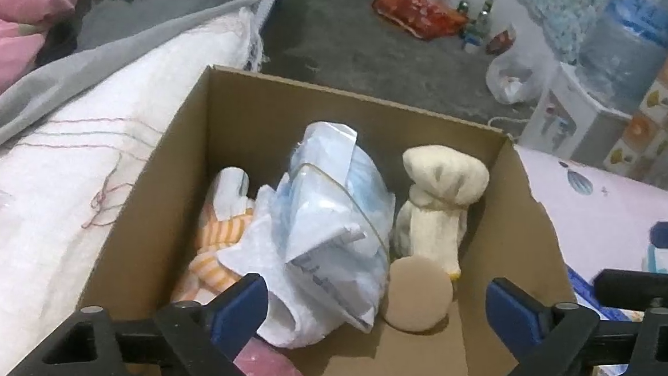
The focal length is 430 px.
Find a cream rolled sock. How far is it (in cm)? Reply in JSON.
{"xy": [438, 195], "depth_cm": 28.0}
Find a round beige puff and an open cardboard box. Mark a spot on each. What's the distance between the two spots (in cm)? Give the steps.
Round beige puff: pixel (420, 292), depth ~ 27.3 cm
Open cardboard box: pixel (524, 206), depth ~ 26.0 cm
Offset across the image ~ 8.6 cm
Depth offset = 27.3 - 26.0 = 1.3 cm
Distance = sqrt(offset across the image**2 + depth offset**2) = sqrt(8.6**2 + 1.3**2) = 8.7 cm
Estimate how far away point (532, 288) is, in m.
0.23
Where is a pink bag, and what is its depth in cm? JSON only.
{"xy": [267, 371], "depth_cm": 19.1}
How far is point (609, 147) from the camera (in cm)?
108.3
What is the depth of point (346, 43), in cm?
171.3
